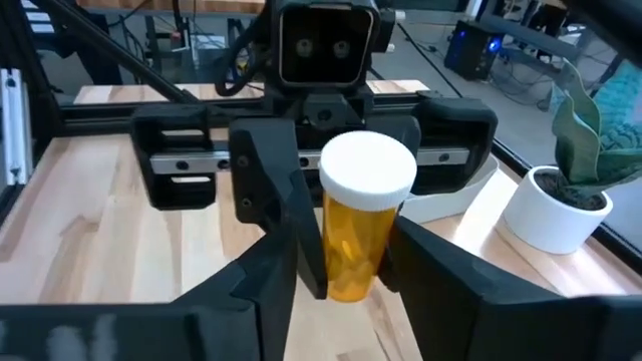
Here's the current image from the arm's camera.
What distance separates point (310, 183) from the camera? Write numbers in words.
=> eighteen centimetres
What distance separates point (243, 176) from the camera? Write numbers in words.
=> fifteen centimetres
What distance separates point (264, 224) from the camera? Write numbers in words.
=> sixteen centimetres
What distance separates point (66, 138) from the camera? Write numbers in words.
=> fifty-one centimetres
What distance separates point (470, 207) from the camera? Write numbers in words.
=> forty-seven centimetres
What distance separates point (184, 147) from the camera? Write numbers in words.
=> sixteen centimetres
